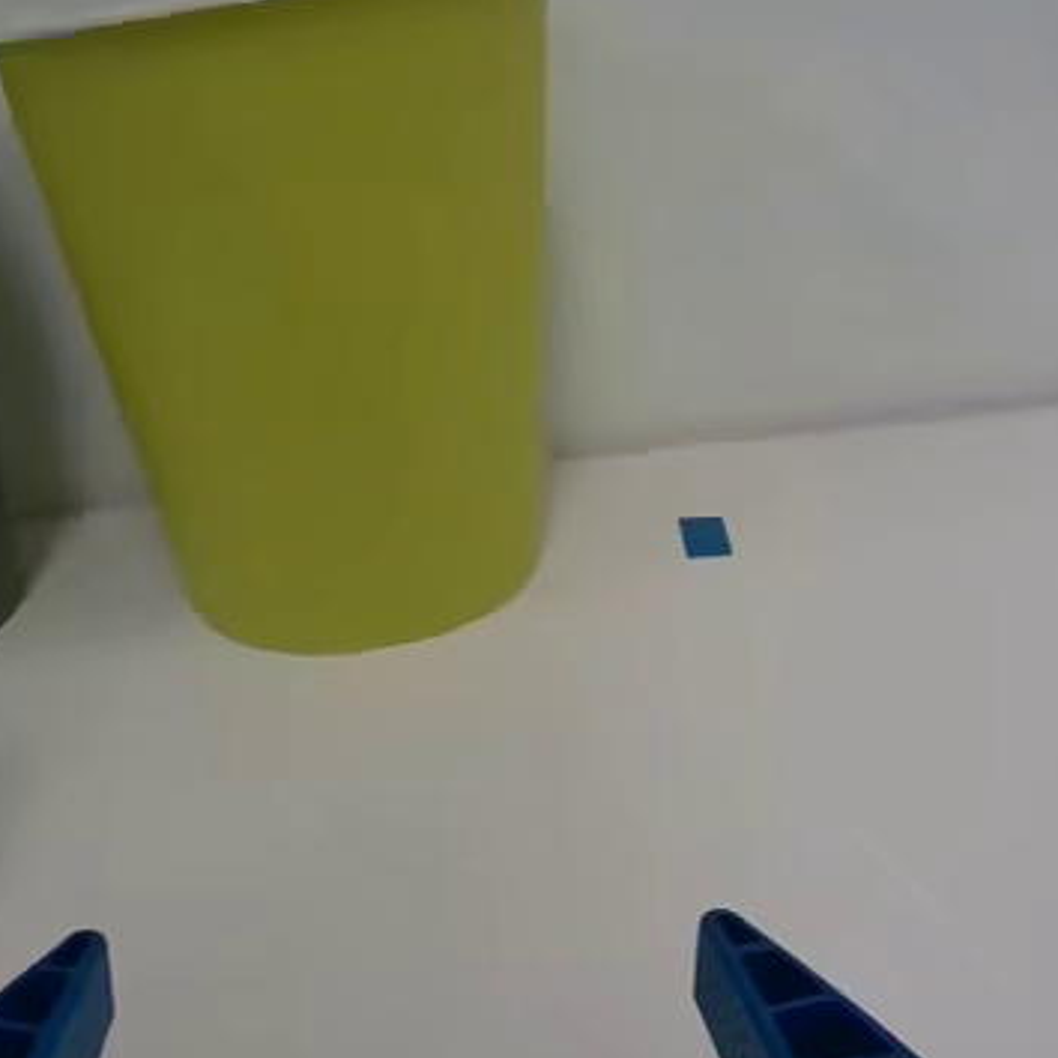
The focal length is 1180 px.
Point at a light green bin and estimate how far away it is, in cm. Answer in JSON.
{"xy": [306, 288], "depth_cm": 37.7}
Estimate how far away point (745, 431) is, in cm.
58.9
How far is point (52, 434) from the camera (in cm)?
59.6
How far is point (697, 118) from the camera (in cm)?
51.5
